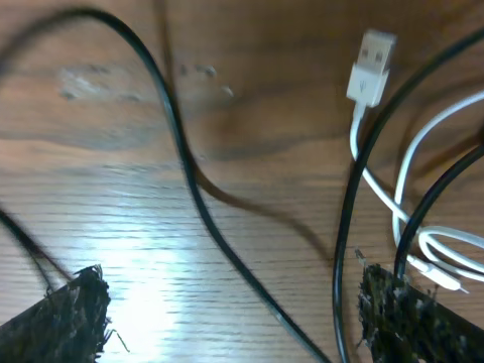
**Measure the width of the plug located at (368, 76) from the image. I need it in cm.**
1.3 cm

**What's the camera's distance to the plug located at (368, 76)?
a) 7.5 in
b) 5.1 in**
b

